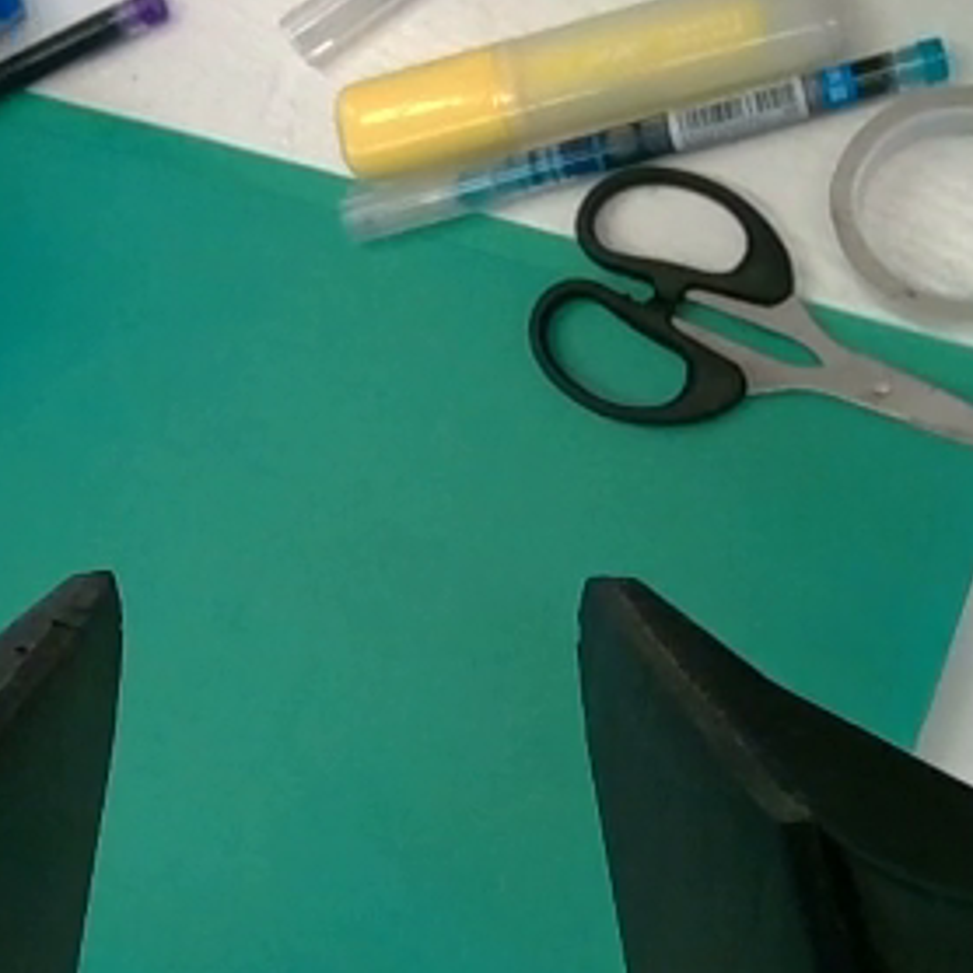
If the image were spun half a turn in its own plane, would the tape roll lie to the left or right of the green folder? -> left
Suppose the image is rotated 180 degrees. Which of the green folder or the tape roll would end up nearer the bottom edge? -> the tape roll
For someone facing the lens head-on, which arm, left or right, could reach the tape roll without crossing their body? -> left
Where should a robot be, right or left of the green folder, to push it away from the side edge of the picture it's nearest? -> left
